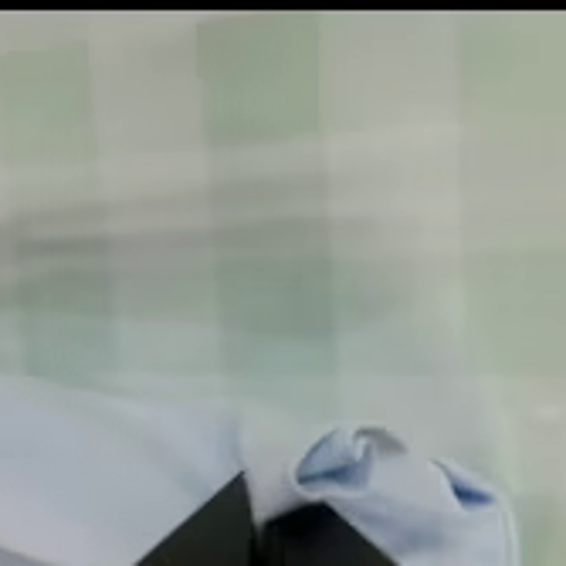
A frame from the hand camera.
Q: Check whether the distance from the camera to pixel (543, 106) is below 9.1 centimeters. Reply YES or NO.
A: NO
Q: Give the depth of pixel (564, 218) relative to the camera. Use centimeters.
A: About 22.6 centimeters
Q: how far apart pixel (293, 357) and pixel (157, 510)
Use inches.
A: About 3.0 inches
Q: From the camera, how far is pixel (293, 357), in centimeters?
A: About 25.8 centimeters
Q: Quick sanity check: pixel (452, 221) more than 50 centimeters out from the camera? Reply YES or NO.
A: NO
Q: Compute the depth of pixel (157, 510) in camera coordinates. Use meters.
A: About 0.271 meters
